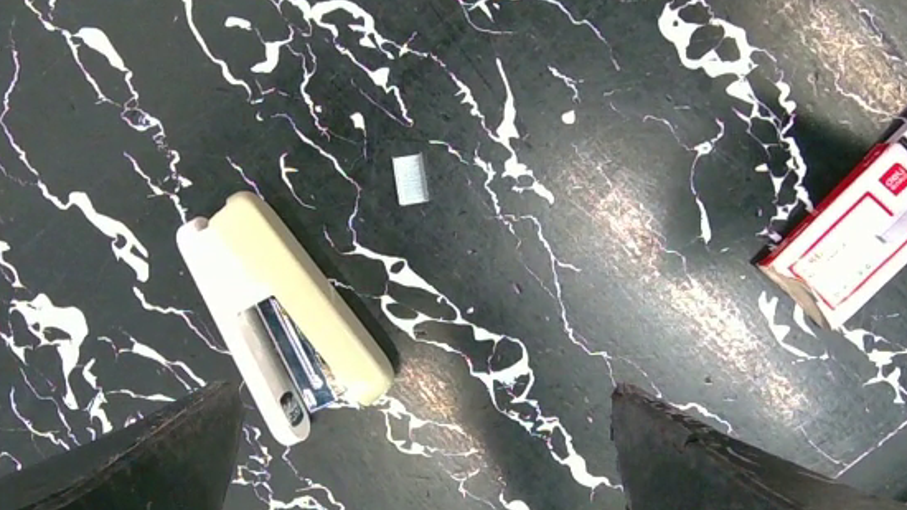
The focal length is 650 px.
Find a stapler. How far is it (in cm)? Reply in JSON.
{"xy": [304, 354], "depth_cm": 27.1}
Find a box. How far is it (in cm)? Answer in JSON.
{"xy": [891, 208], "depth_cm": 25.4}
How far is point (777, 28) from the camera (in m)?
0.26
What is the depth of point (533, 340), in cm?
28.6
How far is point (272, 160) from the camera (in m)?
0.29
